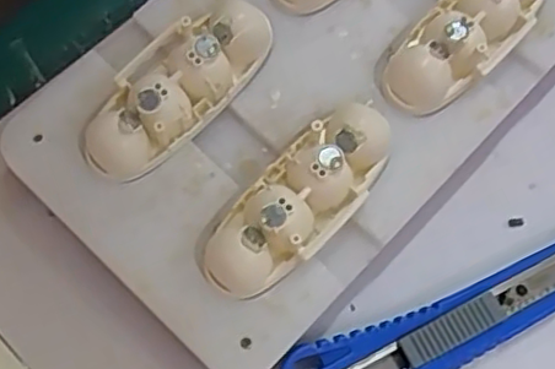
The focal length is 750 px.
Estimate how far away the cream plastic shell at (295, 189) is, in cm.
19.8
